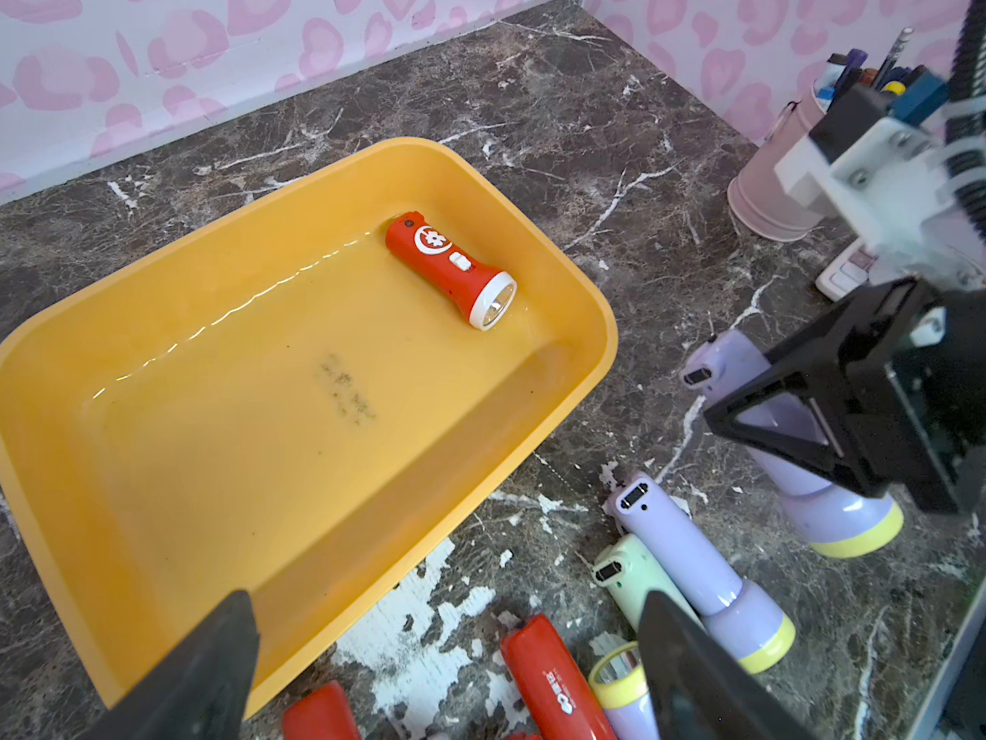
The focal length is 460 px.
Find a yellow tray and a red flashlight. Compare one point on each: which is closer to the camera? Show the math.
Yellow tray: pixel (256, 417), depth: about 33.4 cm
Red flashlight: pixel (568, 715), depth: about 24.9 cm
Compare the depths: 24.9 < 33.4
Answer: red flashlight
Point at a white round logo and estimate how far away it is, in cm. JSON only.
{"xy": [430, 242], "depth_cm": 38.3}
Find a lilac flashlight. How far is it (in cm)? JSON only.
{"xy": [848, 523], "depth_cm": 23.1}
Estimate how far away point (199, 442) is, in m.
0.322
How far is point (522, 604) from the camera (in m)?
0.306
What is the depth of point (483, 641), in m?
0.293
